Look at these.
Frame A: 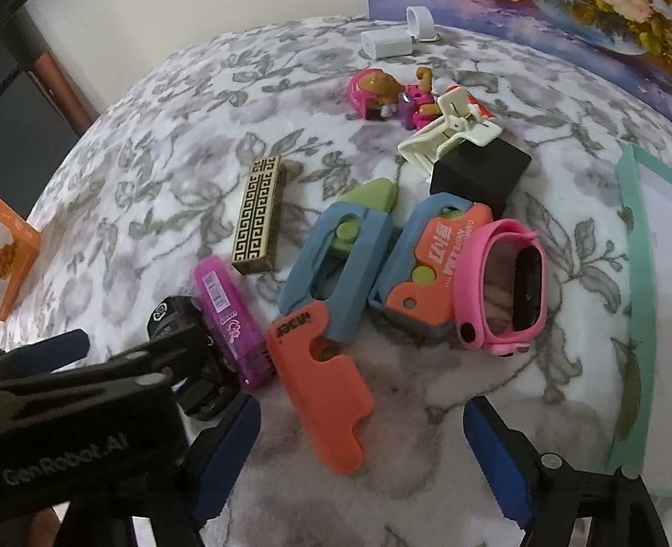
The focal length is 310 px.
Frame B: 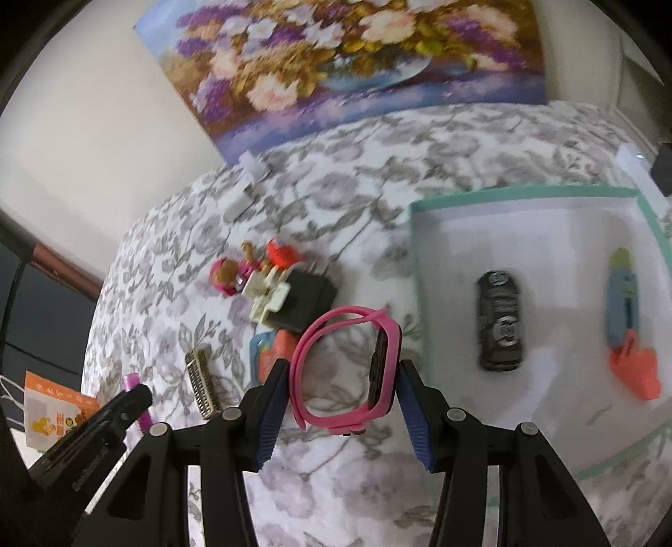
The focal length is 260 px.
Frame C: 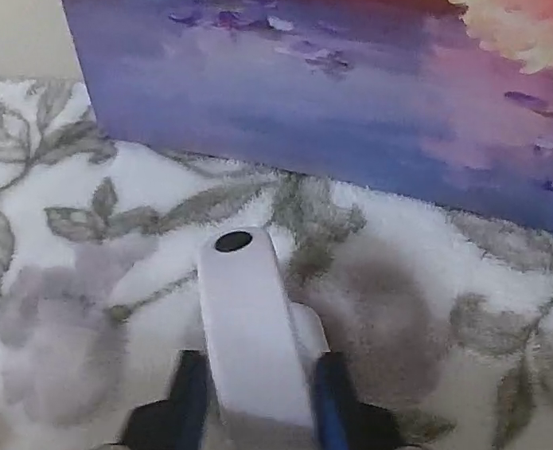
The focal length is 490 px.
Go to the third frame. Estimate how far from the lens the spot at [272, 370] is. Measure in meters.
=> 0.101
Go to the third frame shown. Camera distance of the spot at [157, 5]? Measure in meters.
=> 0.139
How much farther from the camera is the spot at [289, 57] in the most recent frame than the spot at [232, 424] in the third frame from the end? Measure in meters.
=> 0.059
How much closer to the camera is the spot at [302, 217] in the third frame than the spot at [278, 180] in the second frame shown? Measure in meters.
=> 0.168
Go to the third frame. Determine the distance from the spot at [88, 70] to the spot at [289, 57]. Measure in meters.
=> 0.079
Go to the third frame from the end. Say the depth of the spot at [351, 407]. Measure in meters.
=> 0.108
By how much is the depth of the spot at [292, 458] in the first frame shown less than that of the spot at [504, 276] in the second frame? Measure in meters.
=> 0.042
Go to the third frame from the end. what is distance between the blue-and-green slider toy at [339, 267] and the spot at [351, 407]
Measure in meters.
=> 0.066
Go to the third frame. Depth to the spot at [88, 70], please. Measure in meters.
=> 0.167
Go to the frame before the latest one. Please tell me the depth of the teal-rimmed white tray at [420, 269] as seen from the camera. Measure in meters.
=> 0.203
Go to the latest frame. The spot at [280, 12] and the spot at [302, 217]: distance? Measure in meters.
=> 0.069
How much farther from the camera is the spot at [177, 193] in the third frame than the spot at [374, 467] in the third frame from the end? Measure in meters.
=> 0.064
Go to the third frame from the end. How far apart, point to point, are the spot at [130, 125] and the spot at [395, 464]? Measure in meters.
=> 0.497
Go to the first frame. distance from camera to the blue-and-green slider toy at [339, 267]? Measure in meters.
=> 0.146
